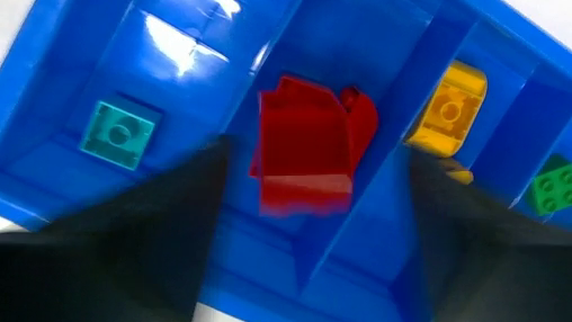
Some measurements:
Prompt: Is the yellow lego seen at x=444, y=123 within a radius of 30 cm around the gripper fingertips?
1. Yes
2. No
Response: 1.

